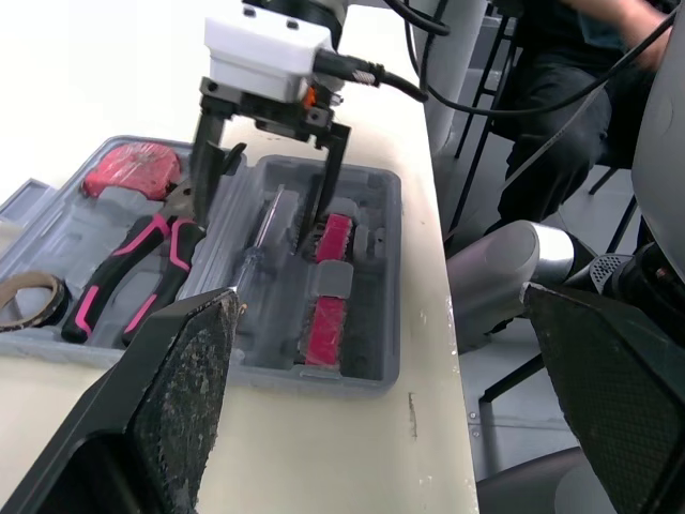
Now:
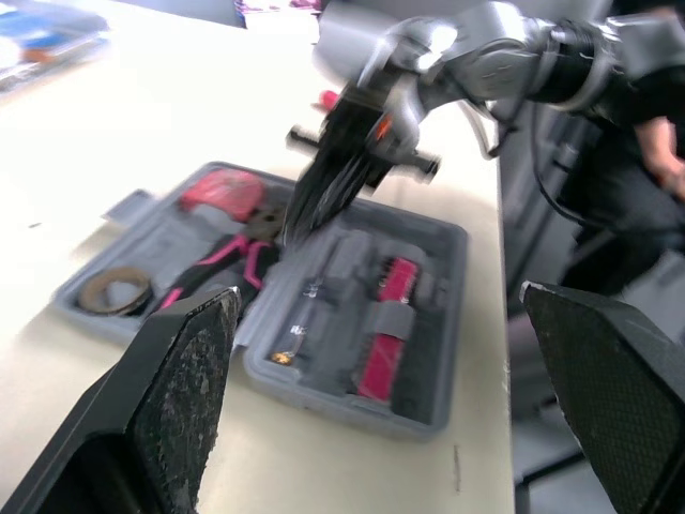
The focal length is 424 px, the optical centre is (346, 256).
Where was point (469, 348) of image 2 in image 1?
[412, 295]
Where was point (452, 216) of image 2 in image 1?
[382, 161]
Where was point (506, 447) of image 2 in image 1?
[457, 385]
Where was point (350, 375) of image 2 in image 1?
[296, 344]
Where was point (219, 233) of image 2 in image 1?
[134, 217]
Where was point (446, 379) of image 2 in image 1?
[392, 331]
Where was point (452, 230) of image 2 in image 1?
[383, 176]
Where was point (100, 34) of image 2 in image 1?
out of view
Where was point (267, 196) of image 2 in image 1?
[182, 167]
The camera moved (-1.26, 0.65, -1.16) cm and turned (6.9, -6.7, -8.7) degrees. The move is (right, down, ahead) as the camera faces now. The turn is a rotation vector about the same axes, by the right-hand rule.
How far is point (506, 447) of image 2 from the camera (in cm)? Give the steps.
Same point in image 1: (457, 385)
Lens distortion: small
With the camera's turn undone = (457, 385) rotated by (-6.9, 6.7, 8.7) degrees = (492, 470)
Parallax in y = 470 - 447 = 23 px
Pixels from centre = 470 - 256 = 214 px
Depth = (focal length × move down - pixels from centre × move ahead) / parallax = (424 × 0.65 - 214 × (-1.16)) / 23 = (275.6 - (-248.24)) / 23 = 523.84 / 23 = 22.8 cm
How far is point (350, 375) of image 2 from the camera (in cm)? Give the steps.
Same point in image 1: (296, 344)
Lens distortion: small
With the camera's turn undone = (296, 344) rotated by (-6.9, 6.7, 8.7) degrees = (328, 393)
Parallax in x = 328 - 350 = -22 px
Pixels from centre = 328 - 346 = -18 px
Depth = (focal length × move right - pixels from centre × move ahead) / parallax = (424 × (-1.26) - (-18) × (-1.16)) / (-22) = (-534.24 - 20.88) / (-22) = -555.12 / (-22) = 25.2 cm
